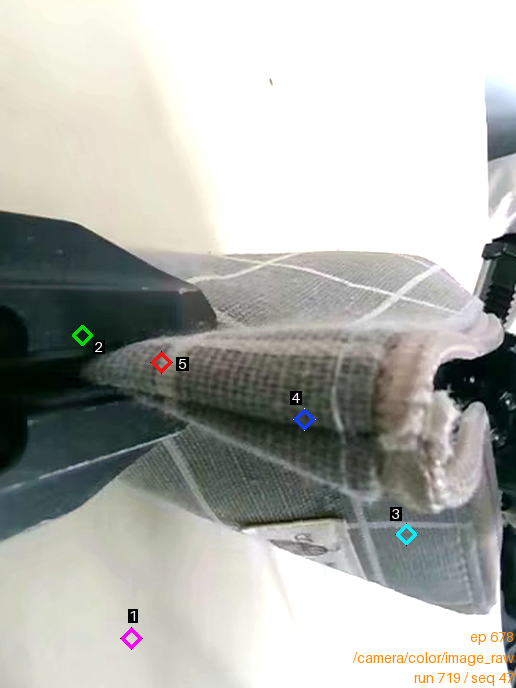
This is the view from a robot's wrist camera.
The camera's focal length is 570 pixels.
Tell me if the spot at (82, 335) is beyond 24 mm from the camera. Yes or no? Yes.
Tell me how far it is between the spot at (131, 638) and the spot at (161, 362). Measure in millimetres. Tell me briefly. About 176 mm apart.
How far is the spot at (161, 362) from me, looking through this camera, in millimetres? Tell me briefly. Maybe 63 mm.
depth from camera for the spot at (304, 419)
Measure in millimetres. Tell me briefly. It's about 59 mm away.
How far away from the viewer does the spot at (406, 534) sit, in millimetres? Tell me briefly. 130 mm from the camera.
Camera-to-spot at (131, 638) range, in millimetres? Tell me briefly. Approximately 203 mm.
